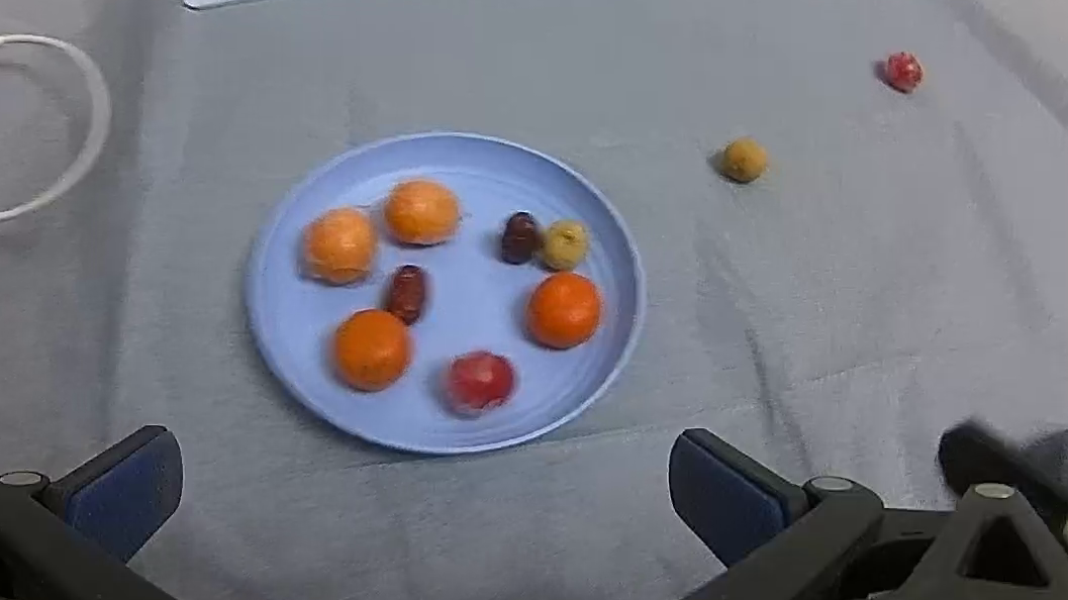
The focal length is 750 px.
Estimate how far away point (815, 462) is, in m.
0.33
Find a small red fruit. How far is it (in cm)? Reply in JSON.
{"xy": [900, 72], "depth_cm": 49.4}
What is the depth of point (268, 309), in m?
0.38
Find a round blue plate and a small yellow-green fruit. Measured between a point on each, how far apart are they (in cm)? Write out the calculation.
Round blue plate: at (615, 226), depth ≈ 39.8 cm
Small yellow-green fruit: at (565, 243), depth ≈ 39.4 cm
Difference in the image plane ≈ 3.0 cm
Depth difference = 39.8 - 39.4 = 0.4 cm
Straight-line distance = sqrt(difference in the image plane^2 + depth difference^2) = sqrt(3.0^2 + 0.4^2) = 3.0 cm
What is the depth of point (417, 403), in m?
0.36
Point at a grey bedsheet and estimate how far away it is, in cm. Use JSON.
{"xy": [807, 388], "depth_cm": 35.4}
